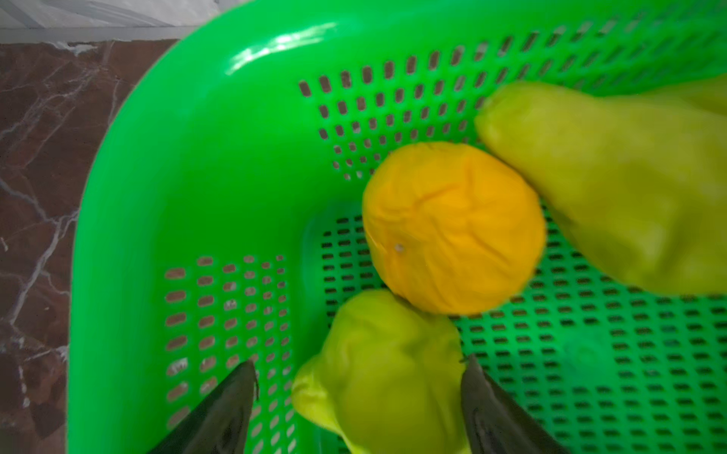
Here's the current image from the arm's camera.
If objects were handed over in order from the top of the image to the bottom, which of the yellow-green pear or the round orange-yellow fruit at x=452, y=228 would be handed over last?
[a] the round orange-yellow fruit
[b] the yellow-green pear
Answer: [b]
If the items were numbered upward starting from the bottom of the picture, which of the round orange-yellow fruit at x=452, y=228 or the yellow-green pear gets the larger number?
[a] the yellow-green pear
[b] the round orange-yellow fruit
Answer: [b]
With col = 1 - int(2 * x / width), which index would the green basket at x=189, y=165 get, column 1 or column 0?
[a] column 1
[b] column 0
Answer: [a]
